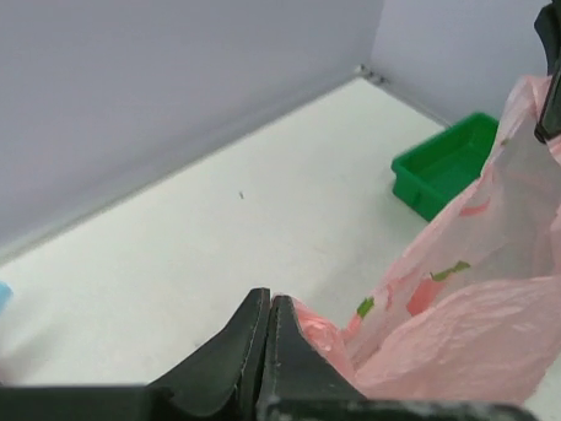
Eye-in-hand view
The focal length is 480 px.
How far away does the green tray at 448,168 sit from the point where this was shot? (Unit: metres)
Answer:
0.837
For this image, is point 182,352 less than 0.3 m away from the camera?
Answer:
no
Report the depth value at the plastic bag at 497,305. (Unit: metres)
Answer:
0.306
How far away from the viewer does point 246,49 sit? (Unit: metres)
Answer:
0.768
